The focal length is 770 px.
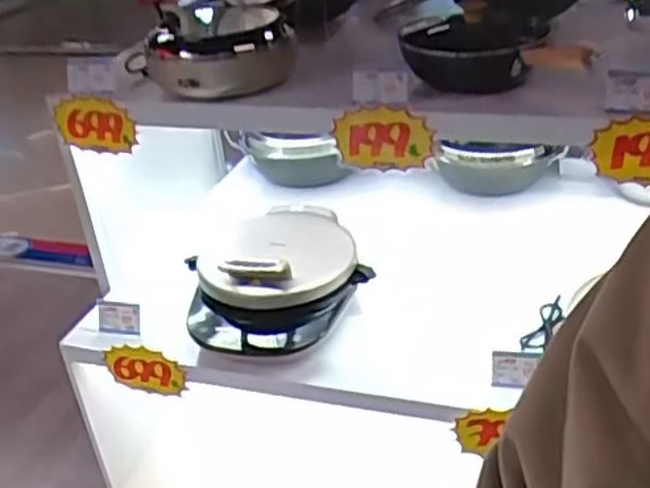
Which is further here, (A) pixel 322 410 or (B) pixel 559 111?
(A) pixel 322 410

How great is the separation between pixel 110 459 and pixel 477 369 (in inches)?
31.82

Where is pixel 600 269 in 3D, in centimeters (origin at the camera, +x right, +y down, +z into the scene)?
(69.5, 6.5, 191.2)

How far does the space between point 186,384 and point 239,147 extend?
67.4 cm

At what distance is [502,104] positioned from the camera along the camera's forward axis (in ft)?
3.960

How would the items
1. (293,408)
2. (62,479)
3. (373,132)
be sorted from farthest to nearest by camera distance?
(62,479) → (293,408) → (373,132)

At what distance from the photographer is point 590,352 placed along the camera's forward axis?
0.302m

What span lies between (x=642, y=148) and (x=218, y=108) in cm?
71.8

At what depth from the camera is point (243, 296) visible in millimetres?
1386

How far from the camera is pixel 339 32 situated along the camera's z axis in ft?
5.478

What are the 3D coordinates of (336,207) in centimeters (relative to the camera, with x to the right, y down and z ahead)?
(2.6, -7.9, 166.4)

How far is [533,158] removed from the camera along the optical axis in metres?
1.741

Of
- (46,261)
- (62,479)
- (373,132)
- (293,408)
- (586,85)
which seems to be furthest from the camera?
(46,261)

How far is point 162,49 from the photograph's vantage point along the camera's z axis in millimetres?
1358

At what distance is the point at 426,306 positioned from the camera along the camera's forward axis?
5.236 feet

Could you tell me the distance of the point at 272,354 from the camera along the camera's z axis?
1355 millimetres

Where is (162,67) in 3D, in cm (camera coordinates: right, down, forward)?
(-28.3, -30.8, 135.4)

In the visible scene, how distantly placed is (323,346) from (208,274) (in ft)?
0.817

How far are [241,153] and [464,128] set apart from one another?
84.3 cm

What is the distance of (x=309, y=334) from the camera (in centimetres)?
135.3

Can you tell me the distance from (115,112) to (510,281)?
0.952 m

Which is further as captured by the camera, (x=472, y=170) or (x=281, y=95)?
(x=472, y=170)
